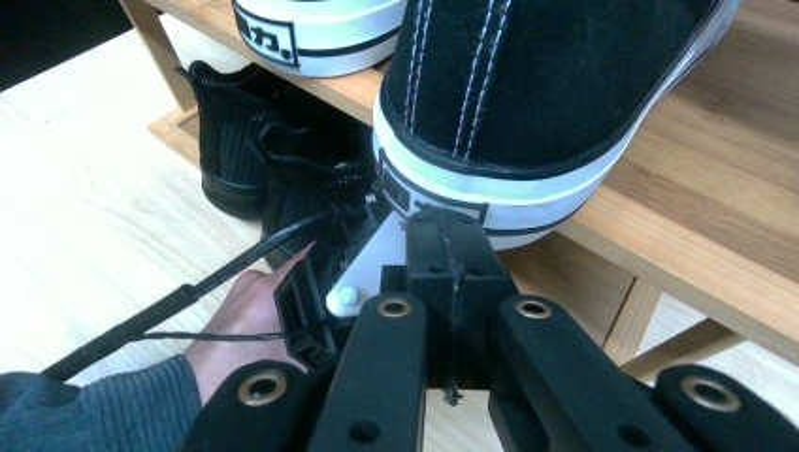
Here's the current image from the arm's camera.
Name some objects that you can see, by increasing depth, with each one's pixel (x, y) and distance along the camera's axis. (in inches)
black and white sneaker: [309, 38]; 5.8 in
black knit shoe: [311, 170]; 9.0 in
black knit shoe: [232, 108]; 10.7 in

